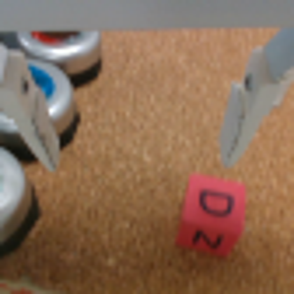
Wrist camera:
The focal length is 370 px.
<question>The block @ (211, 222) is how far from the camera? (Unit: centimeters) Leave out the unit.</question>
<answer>21.2</answer>
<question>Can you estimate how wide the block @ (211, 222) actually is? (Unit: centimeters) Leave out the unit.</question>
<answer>3.6</answer>
